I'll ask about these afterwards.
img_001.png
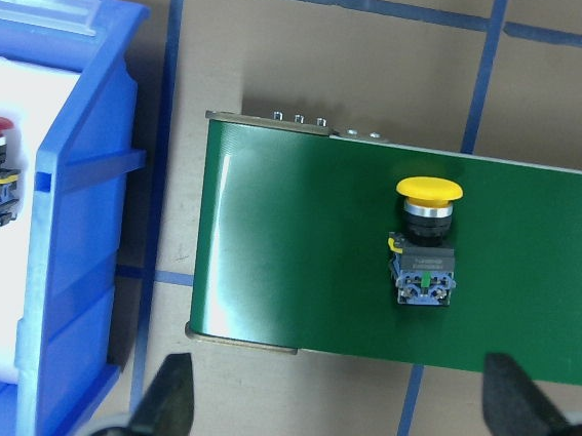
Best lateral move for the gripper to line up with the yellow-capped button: right.
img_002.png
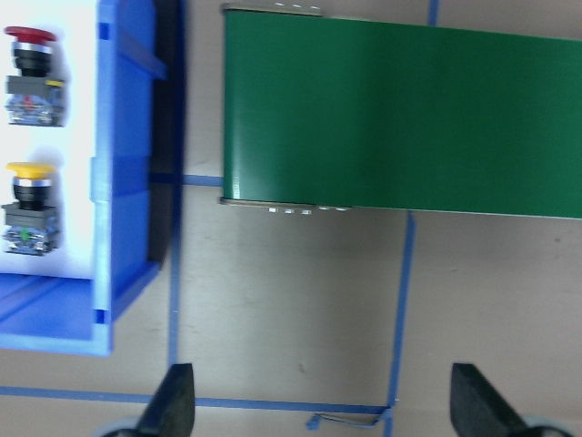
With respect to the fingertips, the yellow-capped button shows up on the left side of the frame.
